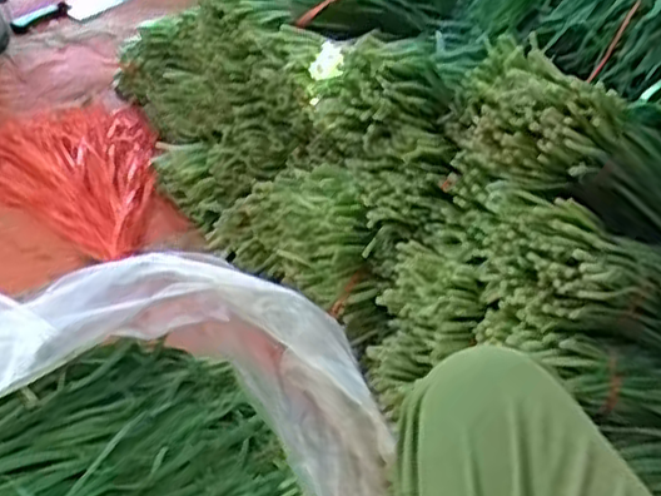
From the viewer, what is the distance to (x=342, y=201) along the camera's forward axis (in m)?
0.886

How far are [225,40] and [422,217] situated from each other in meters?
0.393

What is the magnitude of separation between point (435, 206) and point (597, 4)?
15.66 inches

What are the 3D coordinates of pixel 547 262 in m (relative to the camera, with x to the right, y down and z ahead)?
(0.181, 0.012, 0.709)

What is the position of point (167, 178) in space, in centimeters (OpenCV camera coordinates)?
(-22.3, -9.5, 115.4)

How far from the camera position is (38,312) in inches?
28.00

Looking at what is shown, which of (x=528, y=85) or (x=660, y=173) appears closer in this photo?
(x=528, y=85)

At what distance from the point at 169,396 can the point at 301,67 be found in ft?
1.269

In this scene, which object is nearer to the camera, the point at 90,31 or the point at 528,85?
the point at 528,85

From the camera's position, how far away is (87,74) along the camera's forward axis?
1.341 meters

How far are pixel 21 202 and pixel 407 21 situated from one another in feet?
1.894

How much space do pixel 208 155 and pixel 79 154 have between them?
21.1cm

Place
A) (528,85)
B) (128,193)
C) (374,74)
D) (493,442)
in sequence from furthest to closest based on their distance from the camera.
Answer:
(128,193) > (374,74) > (528,85) > (493,442)

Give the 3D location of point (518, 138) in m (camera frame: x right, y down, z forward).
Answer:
(0.165, -0.096, 0.743)

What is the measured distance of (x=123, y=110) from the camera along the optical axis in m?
1.271

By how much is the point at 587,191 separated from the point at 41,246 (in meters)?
0.683

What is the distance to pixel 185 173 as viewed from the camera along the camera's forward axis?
1124mm

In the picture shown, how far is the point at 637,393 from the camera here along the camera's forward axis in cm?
77.0

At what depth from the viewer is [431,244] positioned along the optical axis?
2.760 feet

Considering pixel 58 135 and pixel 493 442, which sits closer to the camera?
pixel 493 442

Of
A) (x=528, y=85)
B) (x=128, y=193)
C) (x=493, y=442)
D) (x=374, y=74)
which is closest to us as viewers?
(x=493, y=442)

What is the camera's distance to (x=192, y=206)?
3.729ft

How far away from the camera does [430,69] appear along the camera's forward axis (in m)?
0.850
